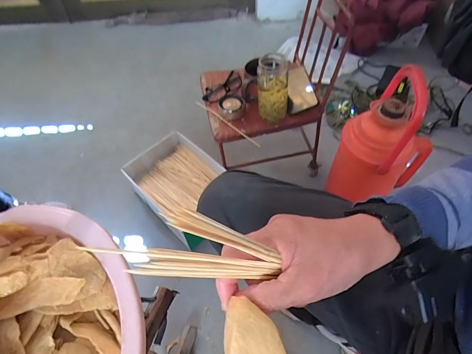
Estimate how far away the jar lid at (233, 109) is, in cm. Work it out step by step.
Opposite edges: (218, 105), (245, 105)
Real span ≈ 6.7 cm
Span in pixels = 245 - 218 = 27 px
Focal length ≈ 310 px
Distance = focal length × real span / span in pixels = 310 × 6.7 / 27 = 76.9 cm
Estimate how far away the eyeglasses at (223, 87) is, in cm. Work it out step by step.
Opposite edges: (203, 100), (240, 75)
Real span ≈ 12.0 cm
Span in pixels = √((240 - 203)² + (100 - 75)²) = 45 px
Distance = focal length × real span / span in pixels = 310 × 12.0 / 45 = 82.7 cm
